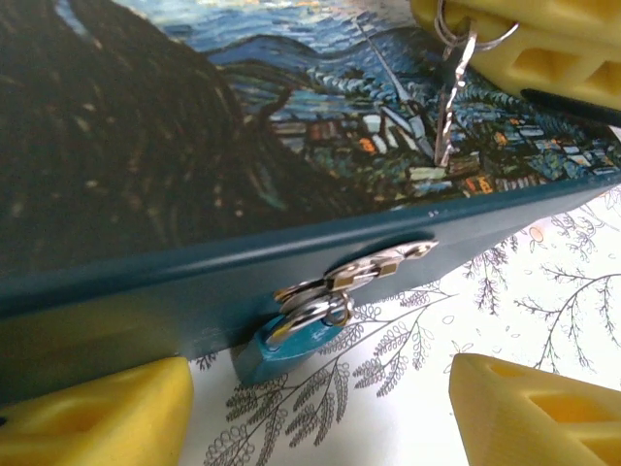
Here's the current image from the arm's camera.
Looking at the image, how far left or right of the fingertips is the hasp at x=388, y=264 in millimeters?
12 mm to the right
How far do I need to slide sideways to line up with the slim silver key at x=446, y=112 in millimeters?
23 mm to the right
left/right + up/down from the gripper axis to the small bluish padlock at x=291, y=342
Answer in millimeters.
7 mm to the left, then 11 mm up
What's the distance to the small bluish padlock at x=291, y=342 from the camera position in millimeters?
about 88 mm
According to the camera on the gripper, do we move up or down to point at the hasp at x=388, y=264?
up
